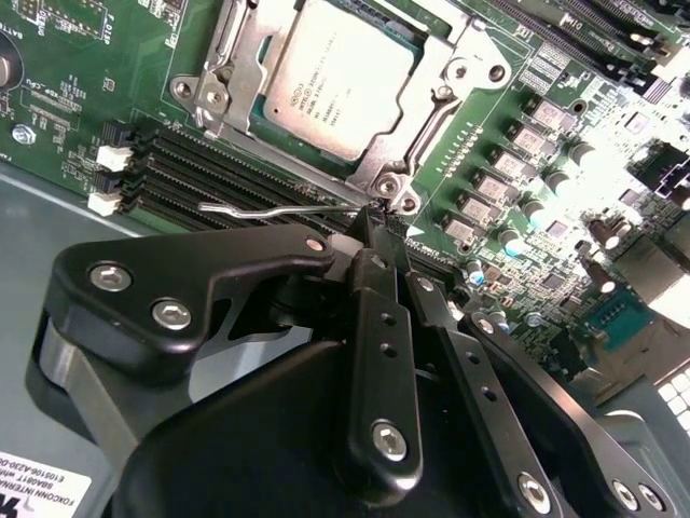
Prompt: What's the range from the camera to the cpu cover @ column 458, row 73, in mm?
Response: About 139 millimeters.

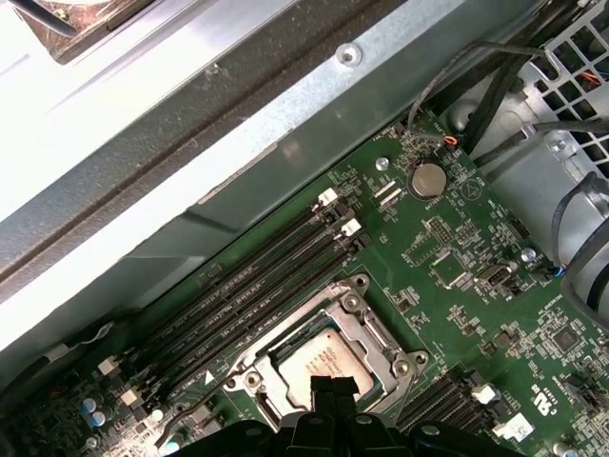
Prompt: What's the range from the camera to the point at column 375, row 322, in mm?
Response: About 210 millimeters.

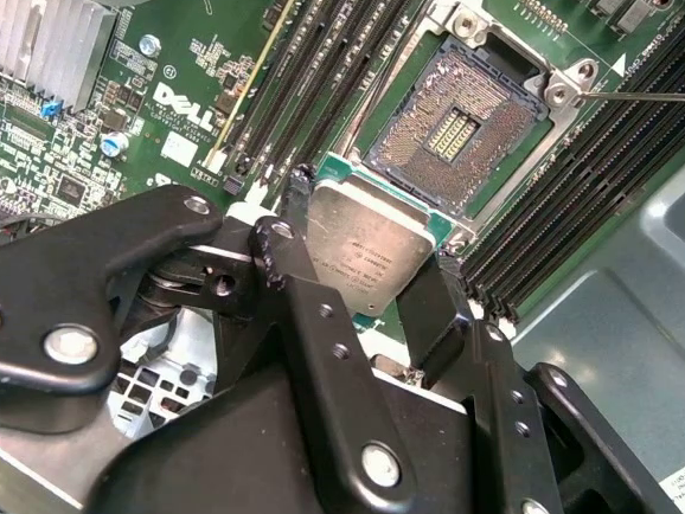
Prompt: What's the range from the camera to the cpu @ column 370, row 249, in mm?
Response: About 144 millimeters.

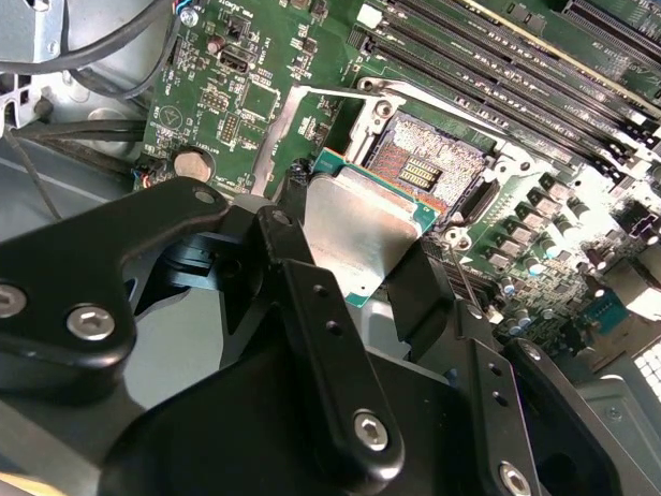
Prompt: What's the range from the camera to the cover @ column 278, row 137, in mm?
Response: About 223 millimeters.

